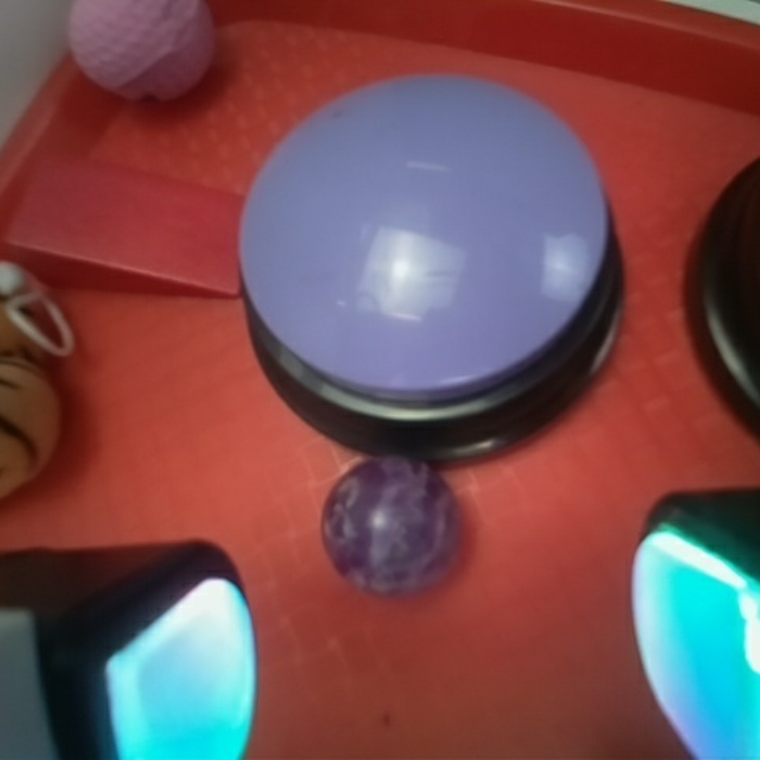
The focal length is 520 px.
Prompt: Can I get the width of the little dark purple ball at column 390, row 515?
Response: approximately 1.0 in

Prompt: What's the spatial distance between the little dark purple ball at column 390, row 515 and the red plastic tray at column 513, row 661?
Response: approximately 1.8 in

